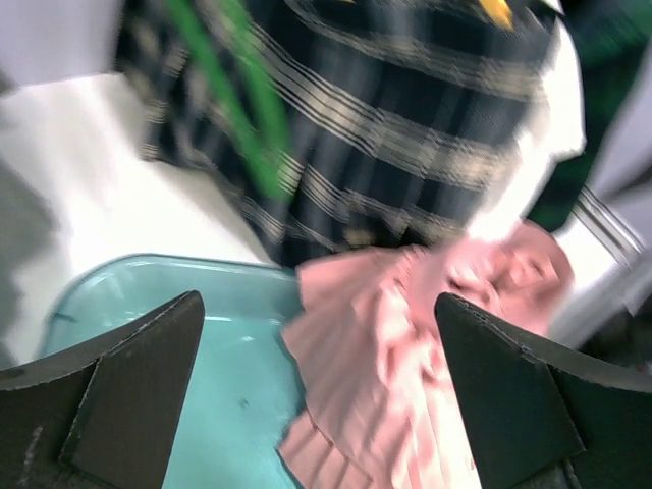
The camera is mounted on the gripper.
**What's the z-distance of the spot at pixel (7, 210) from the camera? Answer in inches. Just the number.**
18.3

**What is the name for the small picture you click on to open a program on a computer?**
An icon

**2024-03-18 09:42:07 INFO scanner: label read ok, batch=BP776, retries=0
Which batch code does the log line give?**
BP776

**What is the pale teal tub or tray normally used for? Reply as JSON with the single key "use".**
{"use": "holding things"}

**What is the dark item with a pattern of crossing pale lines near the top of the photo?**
It is a piece of dark plaid fabric.

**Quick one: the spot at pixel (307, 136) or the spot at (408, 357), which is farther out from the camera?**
spot at pixel (307, 136)

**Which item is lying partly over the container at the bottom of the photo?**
The pink cloth

